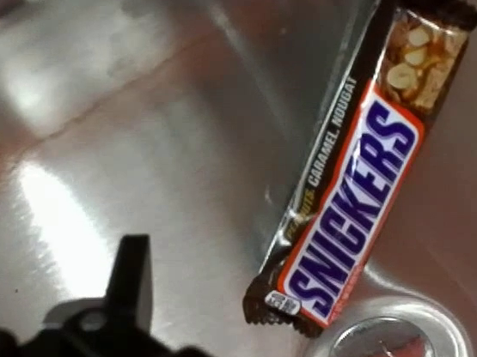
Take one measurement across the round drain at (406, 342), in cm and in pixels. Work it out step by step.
Actual span: about 6.3 cm
Edges: (309, 342), (469, 342)
Span in the image = 469 - 309 = 160 px
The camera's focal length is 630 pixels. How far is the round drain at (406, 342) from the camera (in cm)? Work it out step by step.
Depth = focal length * actual span / span in the image = 630 * 6.3 / 160 = 24.8 cm
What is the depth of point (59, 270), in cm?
23.9
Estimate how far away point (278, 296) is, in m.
0.221
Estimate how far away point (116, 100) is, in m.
0.218
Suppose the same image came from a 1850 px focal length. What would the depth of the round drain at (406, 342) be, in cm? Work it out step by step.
Depth = focal length * actual span / span in the image = 1850 * 6.3 / 160 = 72.8 cm
